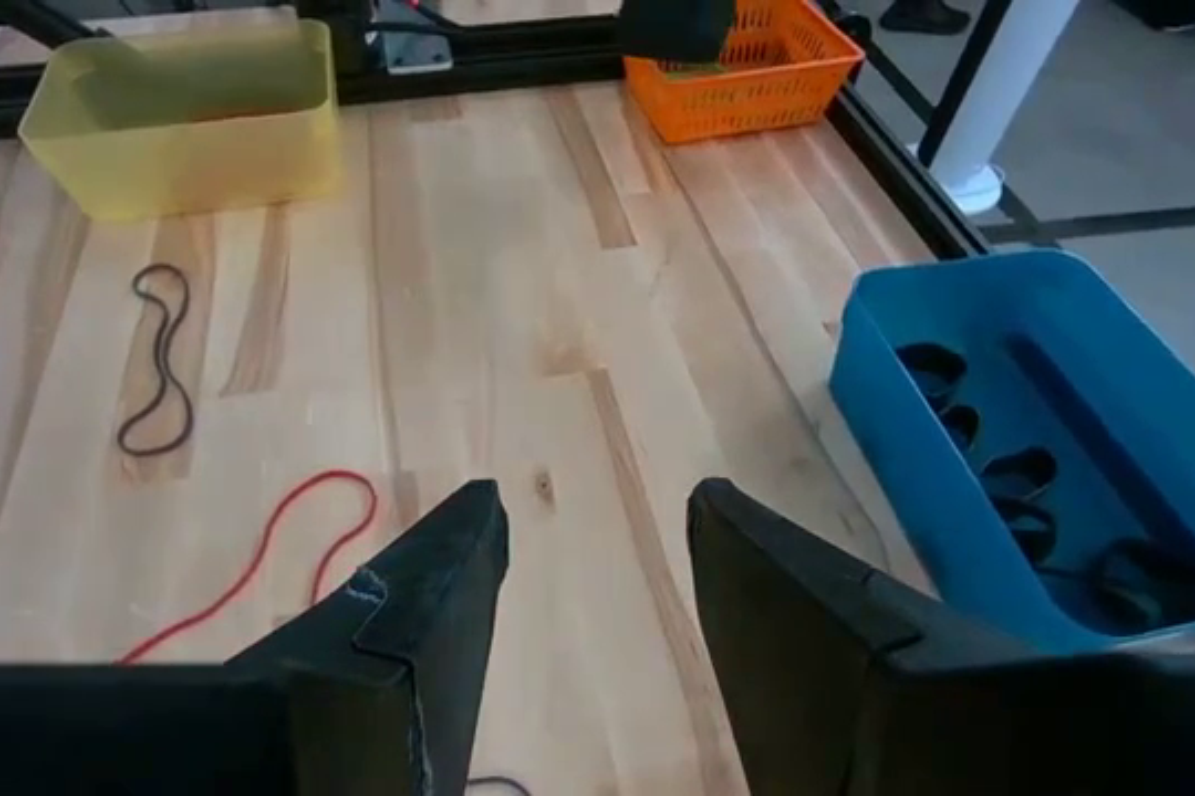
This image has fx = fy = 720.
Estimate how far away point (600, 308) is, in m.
0.425
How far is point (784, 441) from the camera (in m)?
0.367
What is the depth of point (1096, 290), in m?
0.347
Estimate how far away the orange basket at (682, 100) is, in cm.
50.2
